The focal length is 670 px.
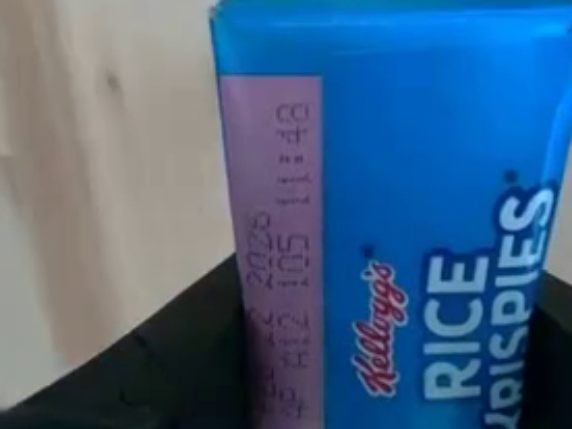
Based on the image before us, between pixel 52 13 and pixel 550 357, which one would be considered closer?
pixel 550 357

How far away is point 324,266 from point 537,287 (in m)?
0.03

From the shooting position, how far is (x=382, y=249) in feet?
0.24

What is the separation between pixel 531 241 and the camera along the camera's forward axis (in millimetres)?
75

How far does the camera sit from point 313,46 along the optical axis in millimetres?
67

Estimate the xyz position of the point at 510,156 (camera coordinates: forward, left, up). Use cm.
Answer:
(7.0, -2.4, 0.6)

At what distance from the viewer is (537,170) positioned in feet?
0.23

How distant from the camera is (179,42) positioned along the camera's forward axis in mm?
355

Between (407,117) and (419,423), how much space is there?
3.8cm

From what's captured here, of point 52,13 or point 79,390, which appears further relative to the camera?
point 52,13

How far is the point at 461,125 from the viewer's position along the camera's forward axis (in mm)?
69

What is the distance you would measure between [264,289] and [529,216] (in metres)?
0.03

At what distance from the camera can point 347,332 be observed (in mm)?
79

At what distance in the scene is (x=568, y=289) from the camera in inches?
3.46

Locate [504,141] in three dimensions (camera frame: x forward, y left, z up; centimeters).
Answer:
(7.0, -2.3, 0.8)

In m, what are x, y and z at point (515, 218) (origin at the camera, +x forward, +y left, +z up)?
(0.073, -0.025, 0.000)

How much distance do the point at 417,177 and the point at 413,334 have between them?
1.9cm

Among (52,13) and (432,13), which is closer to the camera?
(432,13)

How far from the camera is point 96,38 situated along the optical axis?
347mm
